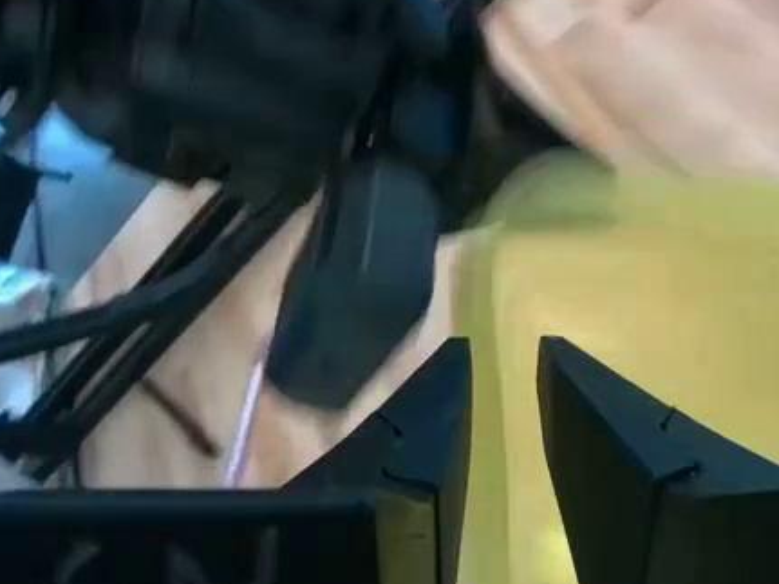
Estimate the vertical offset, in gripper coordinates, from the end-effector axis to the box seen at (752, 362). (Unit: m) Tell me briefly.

Shift 0.080 m down.

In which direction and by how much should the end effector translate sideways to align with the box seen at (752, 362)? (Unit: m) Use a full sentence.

With respect to the gripper tips, the lateral displacement of the box seen at (752, 362) is 0.126 m right.

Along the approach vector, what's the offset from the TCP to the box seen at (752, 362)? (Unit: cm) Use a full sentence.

The axial distance from the jaws to the box seen at (752, 362) is 14.6 cm.

